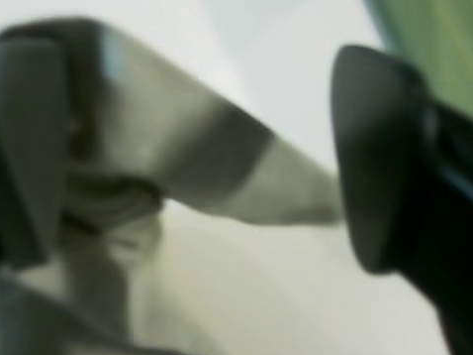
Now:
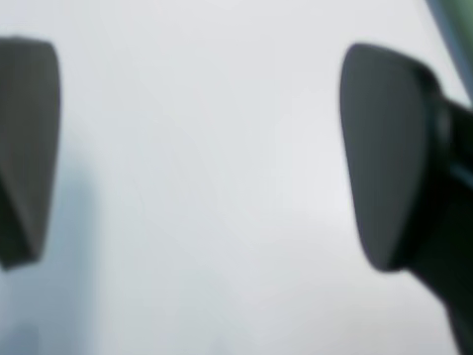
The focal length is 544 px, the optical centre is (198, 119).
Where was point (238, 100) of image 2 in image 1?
out of view
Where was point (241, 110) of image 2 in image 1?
out of view
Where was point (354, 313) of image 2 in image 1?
out of view
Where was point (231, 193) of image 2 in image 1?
out of view
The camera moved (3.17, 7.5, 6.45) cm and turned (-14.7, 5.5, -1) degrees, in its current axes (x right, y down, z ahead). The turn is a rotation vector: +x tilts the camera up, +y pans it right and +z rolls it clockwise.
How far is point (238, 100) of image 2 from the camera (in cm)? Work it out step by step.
Match in image 1: out of view, so can't triangulate
Estimated depth ≈ 21.6 cm
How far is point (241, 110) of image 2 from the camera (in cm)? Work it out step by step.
Match in image 1: out of view, so can't triangulate
Estimated depth ≈ 21.5 cm
